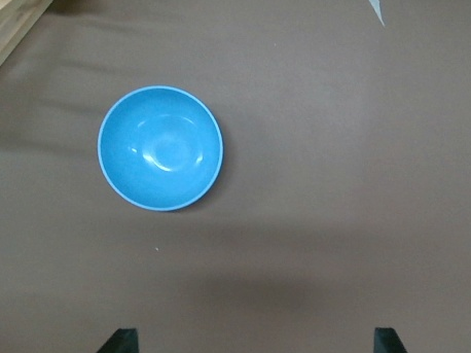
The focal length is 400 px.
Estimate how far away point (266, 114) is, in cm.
48.0
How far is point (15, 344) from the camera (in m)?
0.492
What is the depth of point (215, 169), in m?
0.441
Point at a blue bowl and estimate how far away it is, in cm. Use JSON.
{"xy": [159, 144], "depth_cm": 46.4}
